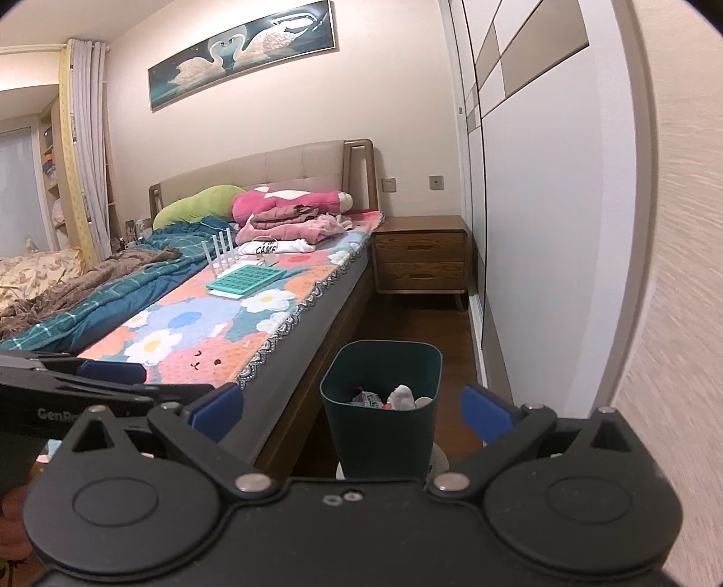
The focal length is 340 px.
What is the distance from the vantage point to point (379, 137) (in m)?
1.728

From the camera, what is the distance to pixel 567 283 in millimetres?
341

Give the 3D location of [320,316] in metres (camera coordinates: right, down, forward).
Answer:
(-0.106, 0.027, 1.024)

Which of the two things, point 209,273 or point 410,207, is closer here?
point 209,273

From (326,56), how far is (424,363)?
184.3 centimetres

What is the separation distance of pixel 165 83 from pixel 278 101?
101.0 cm

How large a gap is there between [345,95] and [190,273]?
1314 millimetres

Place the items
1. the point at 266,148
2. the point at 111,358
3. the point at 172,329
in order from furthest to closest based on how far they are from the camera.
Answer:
the point at 266,148 > the point at 172,329 > the point at 111,358

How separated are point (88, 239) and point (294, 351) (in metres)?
2.219

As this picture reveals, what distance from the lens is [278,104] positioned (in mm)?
1735

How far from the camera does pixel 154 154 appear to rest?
6.615 ft

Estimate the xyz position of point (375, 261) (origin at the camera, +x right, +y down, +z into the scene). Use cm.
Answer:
(10.1, -23.3, 167.5)

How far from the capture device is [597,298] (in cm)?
24.0

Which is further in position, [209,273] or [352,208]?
[352,208]

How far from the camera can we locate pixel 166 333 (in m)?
0.779

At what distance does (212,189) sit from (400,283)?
1233mm

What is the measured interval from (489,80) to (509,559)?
0.898 m

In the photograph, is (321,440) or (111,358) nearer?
(111,358)

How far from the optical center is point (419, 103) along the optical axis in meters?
1.598

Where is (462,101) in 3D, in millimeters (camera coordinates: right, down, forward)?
(571, -1099, 1473)

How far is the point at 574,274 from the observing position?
12.45 inches

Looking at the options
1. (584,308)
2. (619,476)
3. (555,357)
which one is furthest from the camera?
(555,357)

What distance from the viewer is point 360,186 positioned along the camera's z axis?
1.806m
